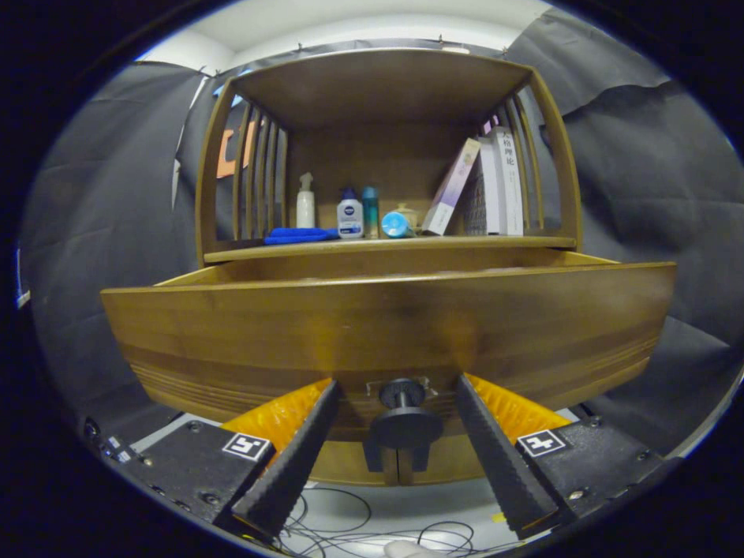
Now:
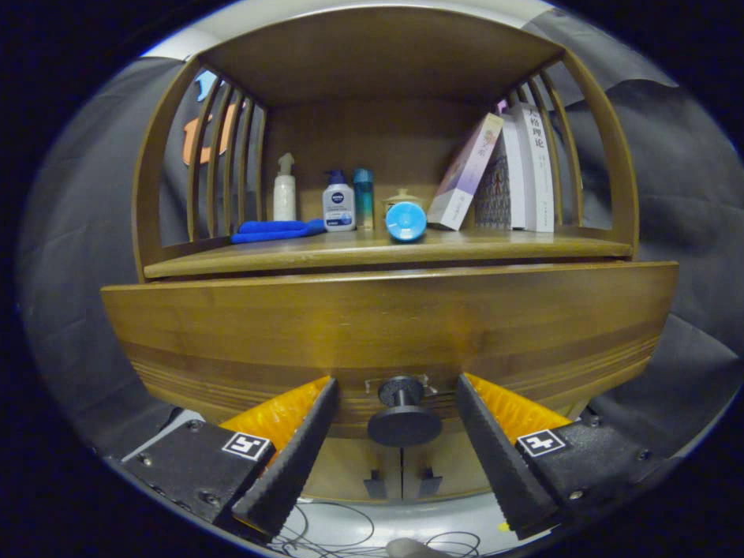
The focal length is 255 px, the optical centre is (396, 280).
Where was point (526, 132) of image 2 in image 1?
[499, 153]
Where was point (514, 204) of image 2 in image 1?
[490, 214]
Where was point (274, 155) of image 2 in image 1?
[295, 172]
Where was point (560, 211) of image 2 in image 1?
[528, 218]
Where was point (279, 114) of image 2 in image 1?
[299, 136]
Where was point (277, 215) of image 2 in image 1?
[299, 224]
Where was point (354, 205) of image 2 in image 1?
[363, 217]
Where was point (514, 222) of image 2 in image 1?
[489, 228]
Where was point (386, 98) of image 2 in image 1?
[388, 124]
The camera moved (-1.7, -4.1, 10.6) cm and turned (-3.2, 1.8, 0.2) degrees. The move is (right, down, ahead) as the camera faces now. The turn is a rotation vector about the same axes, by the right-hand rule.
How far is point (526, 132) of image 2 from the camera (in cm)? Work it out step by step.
Same point in image 1: (499, 153)
Lens distortion: too large to triangulate
Estimated depth ≈ 30.0 cm
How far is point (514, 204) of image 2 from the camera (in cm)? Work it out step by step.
Same point in image 1: (490, 214)
Lens distortion: too large to triangulate
Estimated depth ≈ 35.4 cm
